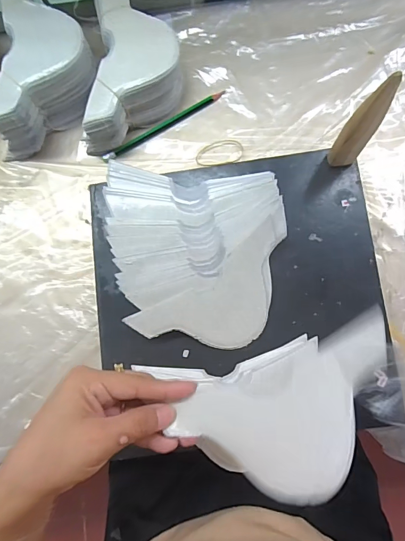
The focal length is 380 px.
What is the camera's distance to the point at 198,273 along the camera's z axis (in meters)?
0.377

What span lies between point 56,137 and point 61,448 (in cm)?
36.8

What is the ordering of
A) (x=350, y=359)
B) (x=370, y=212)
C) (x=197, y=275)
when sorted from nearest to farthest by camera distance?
1. (x=350, y=359)
2. (x=197, y=275)
3. (x=370, y=212)

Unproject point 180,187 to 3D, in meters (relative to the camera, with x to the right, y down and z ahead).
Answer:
(-0.024, -0.092, 0.410)

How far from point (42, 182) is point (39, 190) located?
13 millimetres

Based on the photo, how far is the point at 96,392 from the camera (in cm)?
26.0

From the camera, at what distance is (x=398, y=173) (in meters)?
0.427

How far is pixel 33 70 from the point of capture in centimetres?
39.6

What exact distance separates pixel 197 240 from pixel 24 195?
0.757ft

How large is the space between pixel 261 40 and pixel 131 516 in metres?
0.581

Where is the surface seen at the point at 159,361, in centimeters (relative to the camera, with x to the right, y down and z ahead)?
(-4.5, 9.5, 40.0)

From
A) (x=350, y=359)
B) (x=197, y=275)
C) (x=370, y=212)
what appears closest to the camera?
(x=350, y=359)

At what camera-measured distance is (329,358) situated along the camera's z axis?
26.4 cm

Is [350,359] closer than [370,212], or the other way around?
[350,359]

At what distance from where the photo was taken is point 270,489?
10.55 inches

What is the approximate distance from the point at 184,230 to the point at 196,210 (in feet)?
0.084

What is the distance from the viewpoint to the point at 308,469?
26.1 cm

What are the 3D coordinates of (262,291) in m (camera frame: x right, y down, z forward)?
(0.062, 0.021, 0.391)

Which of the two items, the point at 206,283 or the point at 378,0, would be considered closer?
the point at 206,283

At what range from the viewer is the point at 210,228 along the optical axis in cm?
38.4

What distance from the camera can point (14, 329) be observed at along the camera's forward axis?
434 mm

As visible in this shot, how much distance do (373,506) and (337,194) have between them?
395 millimetres

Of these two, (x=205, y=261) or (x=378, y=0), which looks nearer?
(x=205, y=261)
